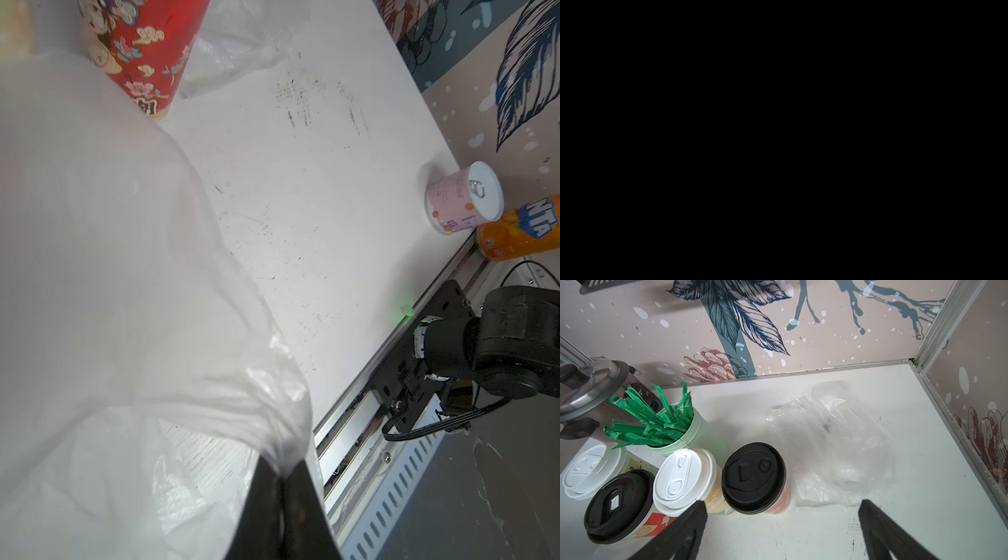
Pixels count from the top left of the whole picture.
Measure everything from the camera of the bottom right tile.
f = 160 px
the black lid at pixel [754, 477] L-R distance from jaws:
1.5 inches left
the black lid at pixel [754, 477] ahead of fingertips along the gripper's pointing direction:
3.3 inches
